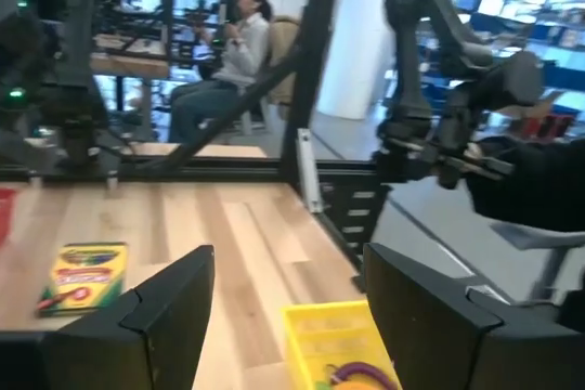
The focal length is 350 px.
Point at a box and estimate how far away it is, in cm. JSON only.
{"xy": [83, 287], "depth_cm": 35.0}
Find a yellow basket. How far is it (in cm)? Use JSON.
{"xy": [335, 337], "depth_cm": 32.3}
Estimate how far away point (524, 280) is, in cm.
200.8
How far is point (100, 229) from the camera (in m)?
0.458
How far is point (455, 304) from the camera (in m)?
0.067
